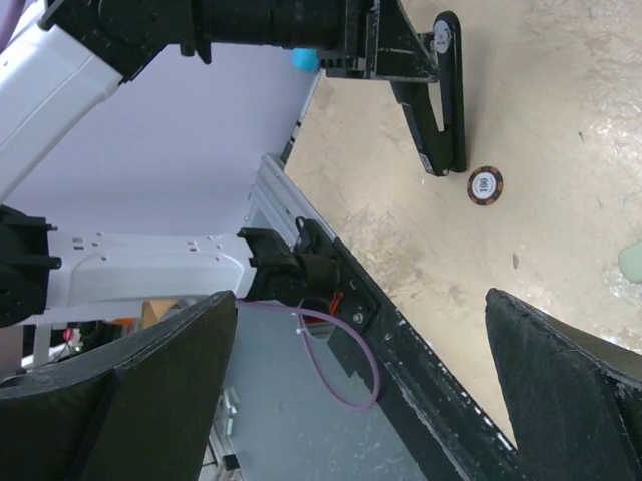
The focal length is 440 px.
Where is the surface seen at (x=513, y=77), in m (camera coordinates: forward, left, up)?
(0.410, -0.188, 0.159)

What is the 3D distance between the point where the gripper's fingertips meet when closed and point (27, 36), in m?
0.287

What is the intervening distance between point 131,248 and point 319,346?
11.94 inches

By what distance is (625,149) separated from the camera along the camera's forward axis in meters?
0.326

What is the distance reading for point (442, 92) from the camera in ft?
1.369

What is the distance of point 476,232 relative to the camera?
437mm

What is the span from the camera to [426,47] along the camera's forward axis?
16.14 inches

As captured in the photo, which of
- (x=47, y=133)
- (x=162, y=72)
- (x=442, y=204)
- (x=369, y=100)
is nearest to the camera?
(x=47, y=133)

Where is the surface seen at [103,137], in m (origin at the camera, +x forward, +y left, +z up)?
(0.661, 0.313, 0.149)

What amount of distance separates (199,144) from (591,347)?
717 mm

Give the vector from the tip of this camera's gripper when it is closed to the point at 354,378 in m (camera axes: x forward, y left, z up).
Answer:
(0.426, -0.033, -0.155)

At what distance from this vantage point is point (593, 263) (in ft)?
1.121

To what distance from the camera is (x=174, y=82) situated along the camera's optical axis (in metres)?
0.658

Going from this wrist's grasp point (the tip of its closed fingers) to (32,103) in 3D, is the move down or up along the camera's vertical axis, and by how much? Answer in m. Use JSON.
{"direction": "up", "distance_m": 0.119}

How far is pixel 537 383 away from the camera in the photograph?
3.90 inches

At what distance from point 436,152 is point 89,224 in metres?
0.577

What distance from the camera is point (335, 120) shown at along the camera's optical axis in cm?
64.5

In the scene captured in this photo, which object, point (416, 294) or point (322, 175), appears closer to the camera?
point (416, 294)

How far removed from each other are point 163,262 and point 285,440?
0.404 meters

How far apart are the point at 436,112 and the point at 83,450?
18.67 inches

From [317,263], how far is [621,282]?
35.4 centimetres

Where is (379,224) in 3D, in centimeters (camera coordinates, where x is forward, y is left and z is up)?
(55.8, -7.6, 2.0)

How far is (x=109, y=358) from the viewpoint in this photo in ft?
0.298

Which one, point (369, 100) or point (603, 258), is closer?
point (603, 258)

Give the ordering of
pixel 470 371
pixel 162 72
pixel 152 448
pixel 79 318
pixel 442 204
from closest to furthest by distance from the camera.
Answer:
pixel 152 448
pixel 470 371
pixel 442 204
pixel 162 72
pixel 79 318

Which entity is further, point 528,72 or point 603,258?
point 528,72

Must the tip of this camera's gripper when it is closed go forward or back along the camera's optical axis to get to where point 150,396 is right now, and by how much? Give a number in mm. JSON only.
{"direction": "back", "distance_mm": 54}
